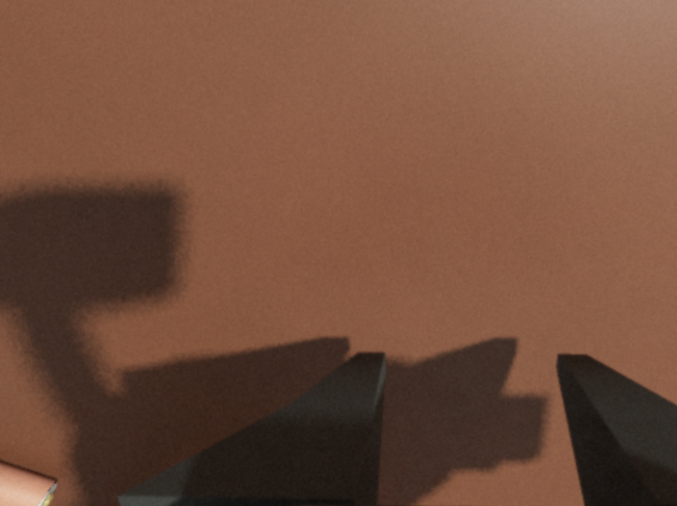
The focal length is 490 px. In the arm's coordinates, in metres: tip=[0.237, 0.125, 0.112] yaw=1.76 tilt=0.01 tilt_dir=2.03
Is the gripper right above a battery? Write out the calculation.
Battery: pixel (4, 487)
Spot straight below the gripper: (464, 312)
Offset right in the image ≈ -0.132 m
Offset up in the image ≈ -0.055 m
Image right, in the arm's axes = (cos(yaw), sin(yaw)) = (cos(1.76), sin(1.76)) = (-0.188, 0.982)
Image up, in the arm's axes = (-sin(yaw), cos(yaw)) = (-0.982, -0.188)
Move = offset right × image right + offset up × image up = -0.132 × (-0.188, 0.982) + (-0.055) × (-0.982, -0.188) = (0.079, -0.119) m
Goal = tip + move = (0.237, 0.125) + (0.079, -0.119) = (0.316, 0.006) m
Distance to move = √(0.079² + (-0.119)²) = 0.143 m
Lined up (within 0.02 m)? 0.143 ≥ 0.02, so no
